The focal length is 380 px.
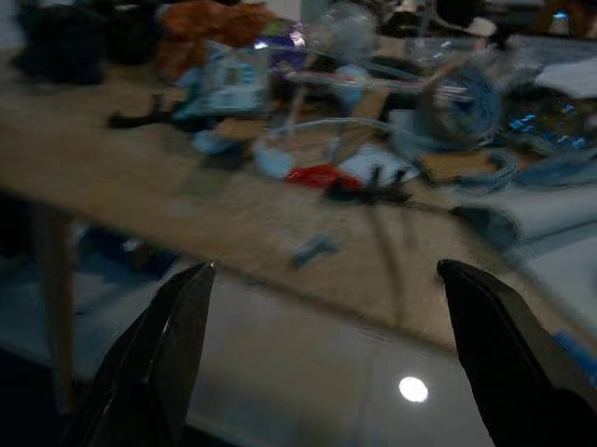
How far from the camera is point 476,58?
41.7 centimetres

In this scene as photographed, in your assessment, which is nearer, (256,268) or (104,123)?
(256,268)

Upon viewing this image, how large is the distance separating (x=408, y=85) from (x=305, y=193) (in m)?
0.198

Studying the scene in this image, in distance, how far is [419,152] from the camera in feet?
1.213

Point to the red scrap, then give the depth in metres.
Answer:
(317, 175), 0.343 metres

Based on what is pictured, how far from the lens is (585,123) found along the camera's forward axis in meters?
0.373

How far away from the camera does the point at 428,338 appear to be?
231 millimetres

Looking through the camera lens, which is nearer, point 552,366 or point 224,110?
point 552,366

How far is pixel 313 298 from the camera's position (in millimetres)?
249

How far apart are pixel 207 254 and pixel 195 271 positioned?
183 mm

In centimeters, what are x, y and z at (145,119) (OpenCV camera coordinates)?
(-16.1, -10.4, 40.4)

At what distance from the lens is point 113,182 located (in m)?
0.330

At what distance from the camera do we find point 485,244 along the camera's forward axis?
0.289 meters

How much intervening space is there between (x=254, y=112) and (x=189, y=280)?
30.1 cm

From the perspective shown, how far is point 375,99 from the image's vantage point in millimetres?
413

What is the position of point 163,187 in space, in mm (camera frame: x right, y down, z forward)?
(-114, -26, 326)

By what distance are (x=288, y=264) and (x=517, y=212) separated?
18.5cm

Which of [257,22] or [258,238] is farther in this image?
[257,22]
